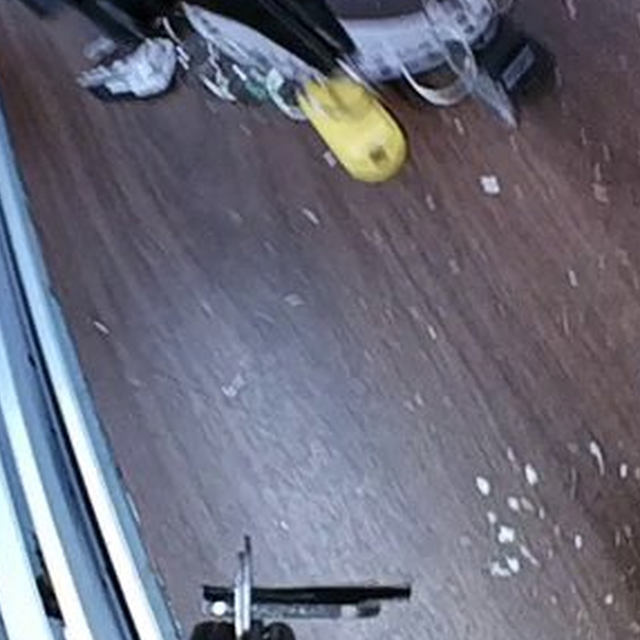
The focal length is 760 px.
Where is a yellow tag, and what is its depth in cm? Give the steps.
Position in the image: (347, 117)
Edges: (330, 145), (384, 105)
Size in the image = √((384 − 330)² + (145 − 105)²) = 67 px
Real size ≈ 2.2 cm
Depth = focal length × real size / size in the image = 760 × 2.2 / 67 = 25.0 cm
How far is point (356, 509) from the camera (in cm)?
20.5
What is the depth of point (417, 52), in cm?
23.7
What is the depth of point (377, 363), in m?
0.218
